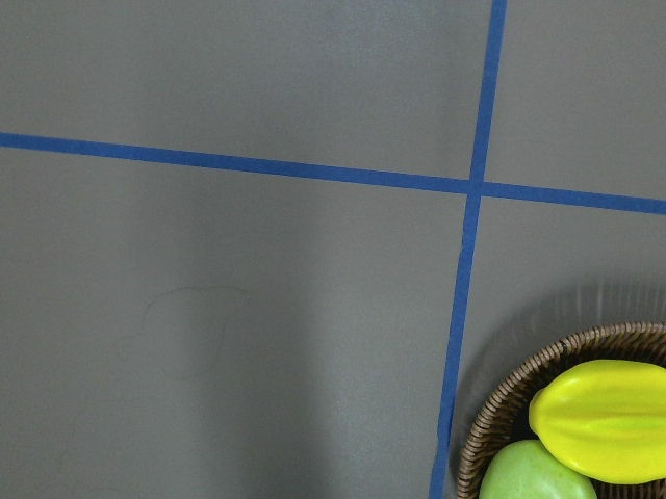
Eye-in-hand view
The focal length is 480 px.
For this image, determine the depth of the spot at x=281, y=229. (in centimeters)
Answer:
34.8
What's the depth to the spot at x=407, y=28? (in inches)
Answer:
13.2
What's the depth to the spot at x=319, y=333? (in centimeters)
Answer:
35.3
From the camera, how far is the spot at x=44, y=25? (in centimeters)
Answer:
34.3
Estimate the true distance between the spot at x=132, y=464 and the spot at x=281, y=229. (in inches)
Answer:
8.4
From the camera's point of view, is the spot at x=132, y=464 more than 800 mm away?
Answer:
no
